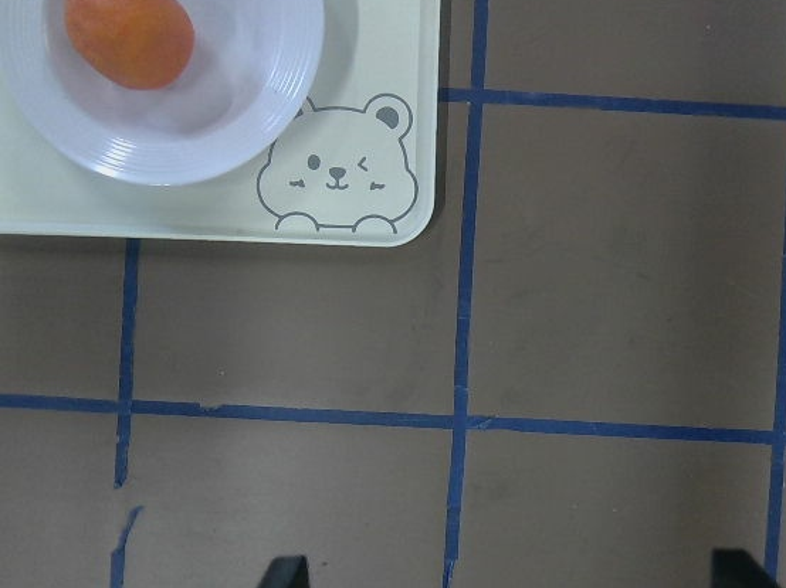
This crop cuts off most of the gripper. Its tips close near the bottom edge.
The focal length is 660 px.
Is the gripper to the left of the orange at (x=134, y=33) in the image? Return a boolean. Answer: false
The plate at (x=185, y=132) sits on which side of the fingers, left or right? Answer: left
How far forward along the gripper's axis does the orange at (x=134, y=33) sit relative to the gripper's fingertips? Answer: 28.7 cm
